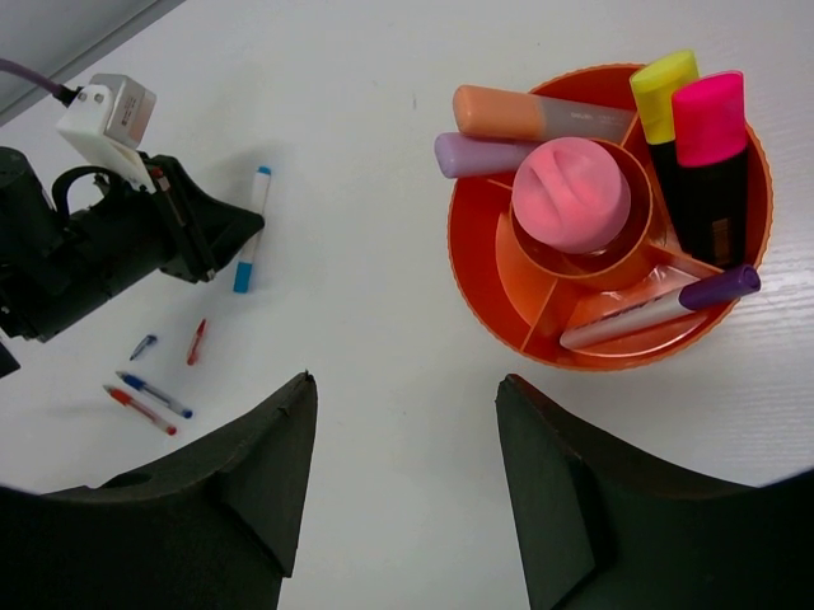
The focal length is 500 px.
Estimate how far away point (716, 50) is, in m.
0.297
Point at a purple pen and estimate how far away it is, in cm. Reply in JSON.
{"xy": [662, 309], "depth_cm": 22.7}
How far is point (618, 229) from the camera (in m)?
0.198
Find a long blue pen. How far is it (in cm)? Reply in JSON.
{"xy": [155, 394], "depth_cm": 54.3}
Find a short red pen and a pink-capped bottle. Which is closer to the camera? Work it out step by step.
Short red pen: at (195, 341), depth ≈ 51.3 cm
Pink-capped bottle: at (569, 193), depth ≈ 18.0 cm
Comparison: 18.0 < 51.3
Closer to the camera: pink-capped bottle
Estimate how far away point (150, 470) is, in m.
0.079
